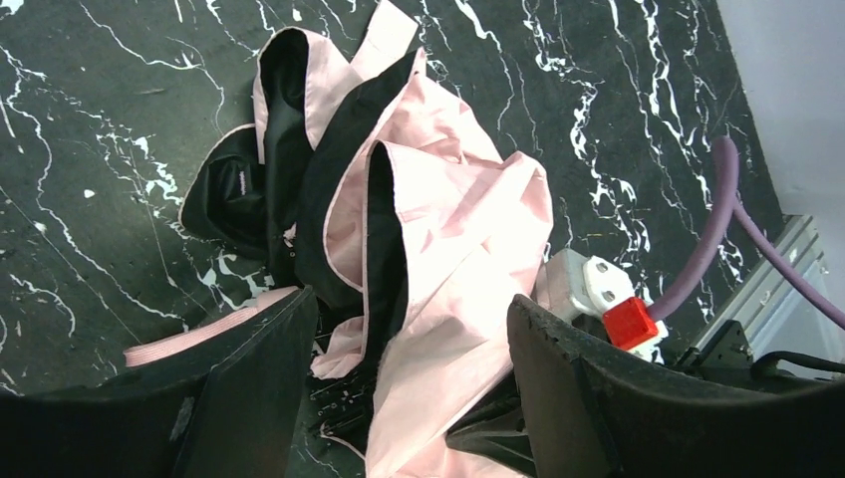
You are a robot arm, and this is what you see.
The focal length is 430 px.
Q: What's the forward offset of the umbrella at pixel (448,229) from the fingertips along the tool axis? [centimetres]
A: 3.5
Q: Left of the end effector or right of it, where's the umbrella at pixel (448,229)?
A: right
